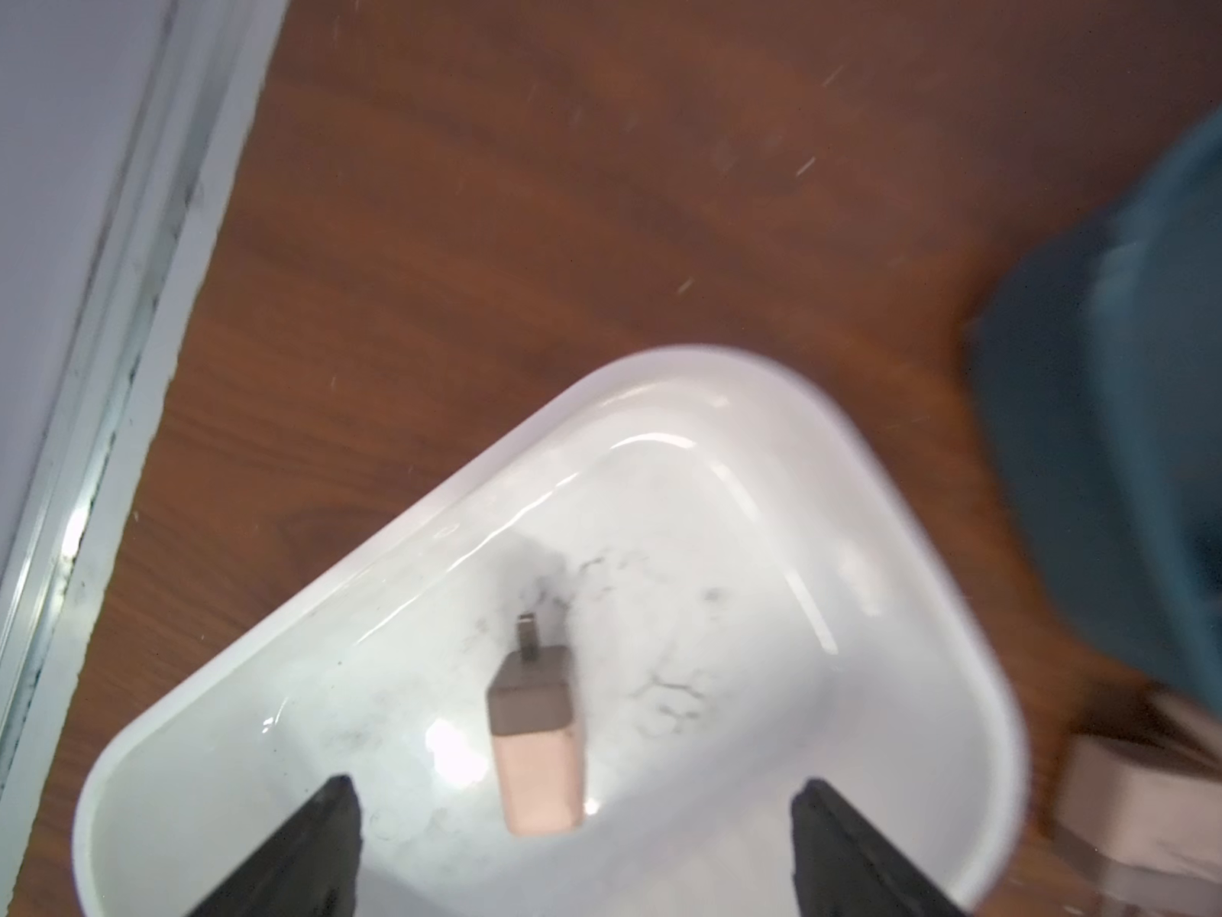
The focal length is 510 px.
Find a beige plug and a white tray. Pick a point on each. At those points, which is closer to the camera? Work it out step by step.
Beige plug: pixel (531, 695), depth ≈ 16.5 cm
White tray: pixel (689, 513), depth ≈ 19.1 cm
Compare the depths: 16.5 < 19.1
Closer: beige plug
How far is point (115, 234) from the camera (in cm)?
21.2
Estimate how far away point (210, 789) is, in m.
0.190
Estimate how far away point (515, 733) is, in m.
0.159
